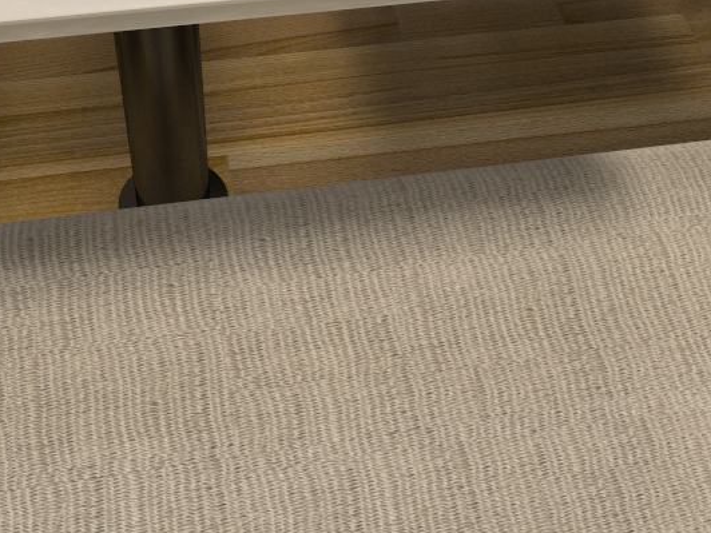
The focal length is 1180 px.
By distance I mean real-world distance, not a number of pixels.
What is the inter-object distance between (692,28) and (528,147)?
40cm

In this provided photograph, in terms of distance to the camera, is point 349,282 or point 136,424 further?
point 349,282

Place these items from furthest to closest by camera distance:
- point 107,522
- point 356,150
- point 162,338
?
point 356,150 → point 162,338 → point 107,522

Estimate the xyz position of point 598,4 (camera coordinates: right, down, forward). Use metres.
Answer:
(0.40, -0.43, 1.91)

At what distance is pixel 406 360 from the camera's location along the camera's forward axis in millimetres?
910

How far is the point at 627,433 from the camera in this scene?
35.6 inches

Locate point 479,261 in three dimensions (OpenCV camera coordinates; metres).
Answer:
(0.10, 0.00, 0.95)

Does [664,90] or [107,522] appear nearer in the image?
[107,522]

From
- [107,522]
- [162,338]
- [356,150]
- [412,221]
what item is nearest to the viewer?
[107,522]

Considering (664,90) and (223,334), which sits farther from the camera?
(664,90)

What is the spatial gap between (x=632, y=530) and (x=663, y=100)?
104 centimetres

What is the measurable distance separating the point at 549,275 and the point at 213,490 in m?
0.31

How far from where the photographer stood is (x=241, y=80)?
69.6 inches

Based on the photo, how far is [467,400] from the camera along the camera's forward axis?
903mm

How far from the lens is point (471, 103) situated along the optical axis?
1763 millimetres

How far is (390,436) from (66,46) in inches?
44.2

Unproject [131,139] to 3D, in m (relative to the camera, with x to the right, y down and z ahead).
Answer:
(-0.28, -0.16, 1.47)

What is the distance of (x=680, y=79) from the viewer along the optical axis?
71.5 inches

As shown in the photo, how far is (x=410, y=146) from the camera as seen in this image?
1.71 m

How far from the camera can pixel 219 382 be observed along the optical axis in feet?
2.92

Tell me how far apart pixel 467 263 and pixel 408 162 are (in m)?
0.75

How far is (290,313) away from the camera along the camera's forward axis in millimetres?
916

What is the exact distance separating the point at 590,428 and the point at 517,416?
0.18ft
